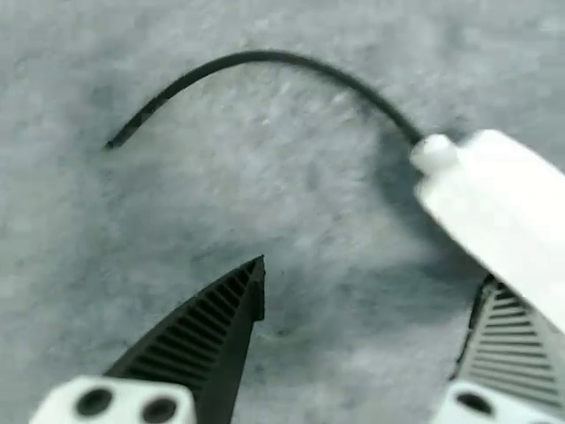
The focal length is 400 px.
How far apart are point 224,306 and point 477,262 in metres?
0.07

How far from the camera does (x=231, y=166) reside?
0.13 m

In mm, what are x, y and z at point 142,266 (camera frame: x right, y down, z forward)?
(-51, 20, 145)

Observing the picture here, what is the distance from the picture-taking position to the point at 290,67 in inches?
5.03

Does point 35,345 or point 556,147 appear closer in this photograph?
point 556,147

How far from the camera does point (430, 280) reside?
0.391ft

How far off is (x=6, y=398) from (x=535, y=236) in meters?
0.20

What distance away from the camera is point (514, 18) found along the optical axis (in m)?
0.11

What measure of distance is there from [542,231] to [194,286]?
0.343 ft

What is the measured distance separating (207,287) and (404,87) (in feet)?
0.27

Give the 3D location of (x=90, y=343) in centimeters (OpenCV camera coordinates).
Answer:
(-7.3, 5.0, 15.2)

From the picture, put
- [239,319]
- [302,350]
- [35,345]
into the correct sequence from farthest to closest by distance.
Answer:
[35,345] > [302,350] > [239,319]

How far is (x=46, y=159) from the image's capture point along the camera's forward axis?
0.509 feet

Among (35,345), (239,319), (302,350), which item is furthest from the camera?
(35,345)

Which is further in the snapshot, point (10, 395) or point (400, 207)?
point (10, 395)

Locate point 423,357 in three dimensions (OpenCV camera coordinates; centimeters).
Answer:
(4.3, 4.4, 12.1)

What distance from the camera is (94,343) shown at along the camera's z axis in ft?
0.50

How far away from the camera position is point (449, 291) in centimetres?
11.8

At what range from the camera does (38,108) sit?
0.511ft

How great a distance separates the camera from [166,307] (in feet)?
0.47

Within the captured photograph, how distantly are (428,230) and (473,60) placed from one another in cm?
5.0

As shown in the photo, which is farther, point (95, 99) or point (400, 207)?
point (95, 99)

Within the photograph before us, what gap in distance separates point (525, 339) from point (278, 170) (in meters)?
0.08
